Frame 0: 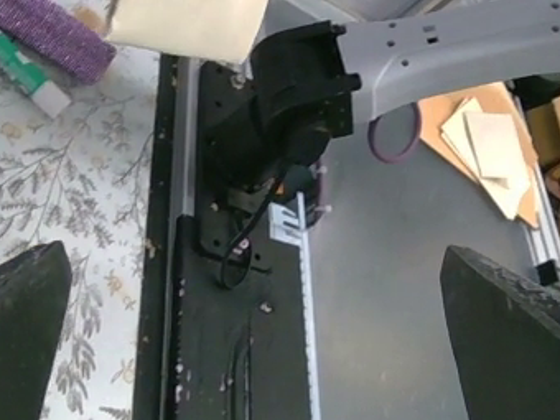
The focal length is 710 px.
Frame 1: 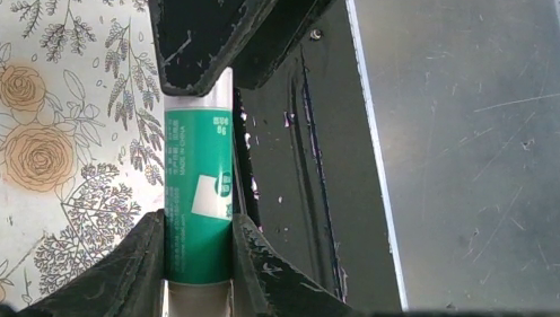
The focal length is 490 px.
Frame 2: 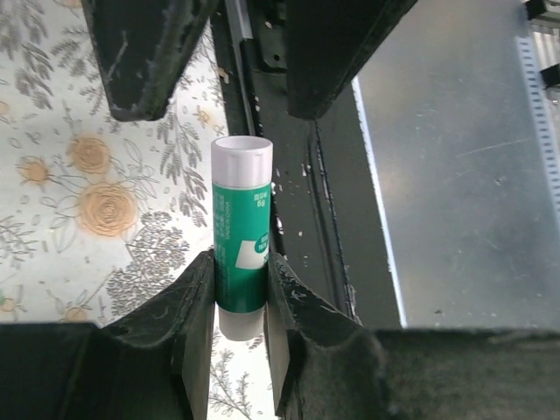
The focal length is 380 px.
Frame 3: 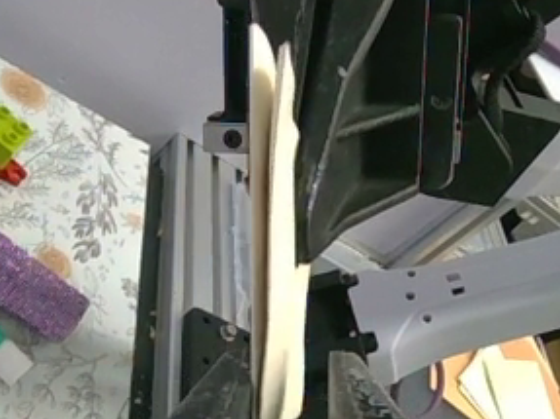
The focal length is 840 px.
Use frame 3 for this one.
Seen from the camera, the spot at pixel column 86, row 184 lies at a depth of 0.68 metres.
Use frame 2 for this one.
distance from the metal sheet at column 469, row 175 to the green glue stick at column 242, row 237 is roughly 0.44 metres
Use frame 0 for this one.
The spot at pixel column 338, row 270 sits 0.65 metres from the camera.
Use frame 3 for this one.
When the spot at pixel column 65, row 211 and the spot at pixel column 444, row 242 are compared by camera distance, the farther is the spot at pixel column 444, row 242.
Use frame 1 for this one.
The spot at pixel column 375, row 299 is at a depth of 0.39 metres.
